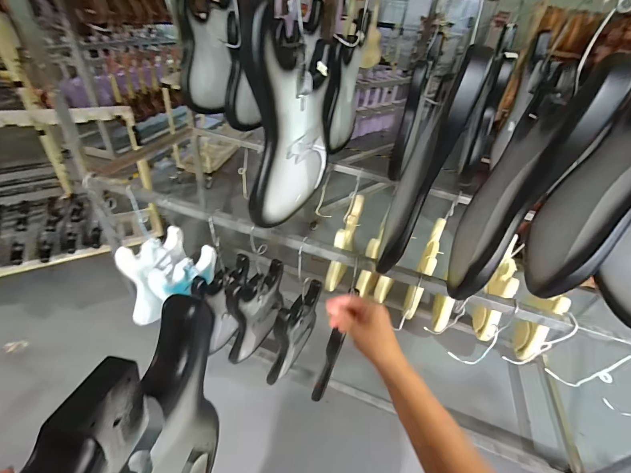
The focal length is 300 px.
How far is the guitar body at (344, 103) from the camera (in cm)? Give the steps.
Opposite edges: (344, 45), (336, 153)
Actual size ≈ 40.0 cm
Size in pixels = sqrt((344 - 336)^2 + (153 - 45)^2) = 108 px
Depth = focal length * actual size / size in pixels = 300 * 40.0 / 108 = 111.1 cm
